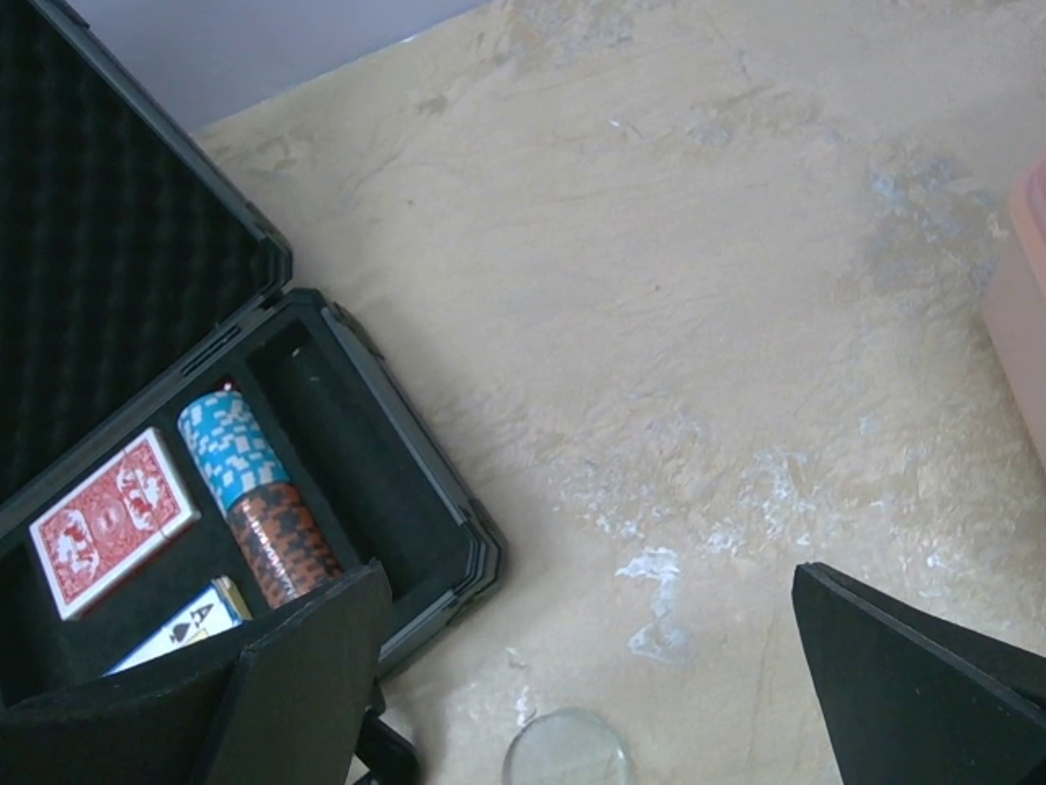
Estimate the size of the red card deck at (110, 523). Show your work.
True span ~ 9.1 cm
Edges: (46, 576), (174, 471)
Span in pixels = sqrt((174 - 46)**2 + (576 - 471)**2) = 166 px
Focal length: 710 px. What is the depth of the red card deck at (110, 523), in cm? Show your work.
Depth = focal length * true span / span in pixels = 710 * 9.1 / 166 = 38.9 cm
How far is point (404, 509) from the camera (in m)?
0.384
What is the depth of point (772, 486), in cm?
37.3
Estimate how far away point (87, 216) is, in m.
0.390
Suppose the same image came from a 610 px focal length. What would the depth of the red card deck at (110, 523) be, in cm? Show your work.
Depth = focal length * true span / span in pixels = 610 * 9.1 / 166 = 33.4 cm
